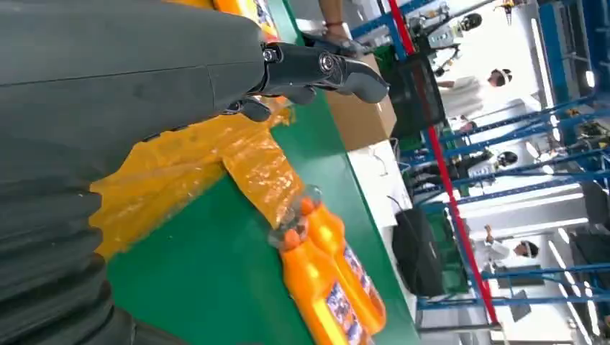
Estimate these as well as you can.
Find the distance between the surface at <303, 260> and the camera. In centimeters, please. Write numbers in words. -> Forty centimetres
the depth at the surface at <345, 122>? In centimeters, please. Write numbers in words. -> Seventy-seven centimetres
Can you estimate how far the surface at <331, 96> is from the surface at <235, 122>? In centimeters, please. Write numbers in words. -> Thirty-seven centimetres
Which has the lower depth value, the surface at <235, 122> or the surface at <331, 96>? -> The surface at <235, 122>
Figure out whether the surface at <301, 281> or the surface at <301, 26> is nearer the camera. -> The surface at <301, 281>
